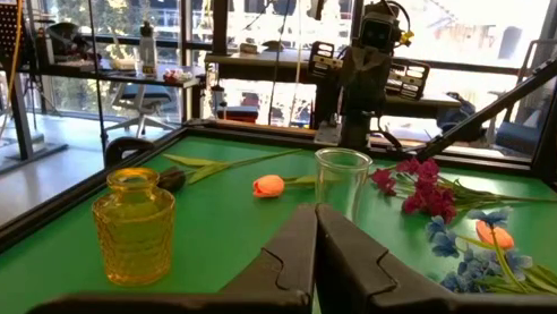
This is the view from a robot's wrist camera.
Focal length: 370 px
| point x=130, y=40 camera distance (meters) | 3.55 |
| depth to point x=502, y=135 (meters) | 2.39 |
| depth of point x=53, y=32 (meters) | 2.42 |
| measured depth of point x=550, y=186 (meters) | 0.67 |
